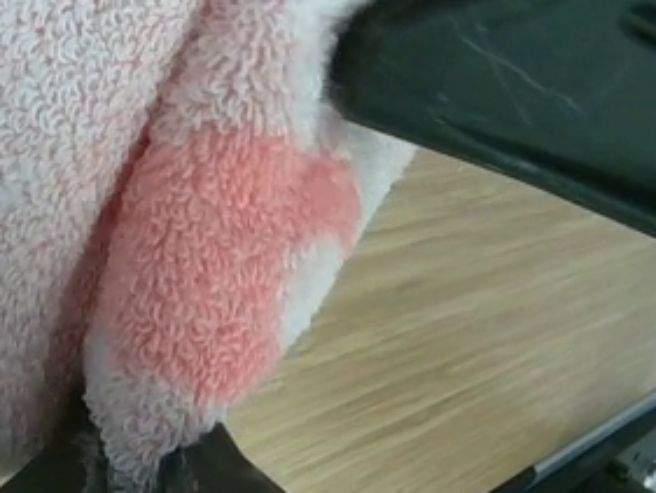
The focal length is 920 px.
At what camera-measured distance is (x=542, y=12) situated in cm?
12.0

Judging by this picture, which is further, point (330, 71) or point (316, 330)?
point (316, 330)

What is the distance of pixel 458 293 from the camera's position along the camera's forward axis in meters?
0.262

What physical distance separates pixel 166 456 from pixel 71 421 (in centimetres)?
2.1

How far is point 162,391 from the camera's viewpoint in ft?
0.370

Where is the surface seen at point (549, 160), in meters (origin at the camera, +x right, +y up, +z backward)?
(0.029, 0.012, -0.132)

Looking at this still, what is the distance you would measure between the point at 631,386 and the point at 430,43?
387 mm

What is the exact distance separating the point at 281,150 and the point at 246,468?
43 millimetres

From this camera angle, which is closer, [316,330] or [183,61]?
[183,61]

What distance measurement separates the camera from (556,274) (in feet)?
1.035

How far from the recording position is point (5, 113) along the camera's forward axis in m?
0.105

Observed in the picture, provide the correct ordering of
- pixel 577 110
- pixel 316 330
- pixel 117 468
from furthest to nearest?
pixel 316 330, pixel 577 110, pixel 117 468

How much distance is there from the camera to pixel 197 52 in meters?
0.118

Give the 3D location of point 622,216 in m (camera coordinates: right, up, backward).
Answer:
(0.040, 0.004, -0.136)

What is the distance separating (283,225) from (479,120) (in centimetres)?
2.9

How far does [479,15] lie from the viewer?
0.388 ft

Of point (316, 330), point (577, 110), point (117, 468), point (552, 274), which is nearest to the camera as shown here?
point (117, 468)

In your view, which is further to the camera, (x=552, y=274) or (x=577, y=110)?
(x=552, y=274)

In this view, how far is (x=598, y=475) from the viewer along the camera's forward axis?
0.448 m

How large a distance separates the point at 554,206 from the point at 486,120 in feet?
0.547

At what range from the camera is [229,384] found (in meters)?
0.119

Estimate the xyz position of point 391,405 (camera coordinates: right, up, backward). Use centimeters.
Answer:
(1.7, -4.5, -26.2)

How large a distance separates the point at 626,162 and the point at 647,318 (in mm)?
316
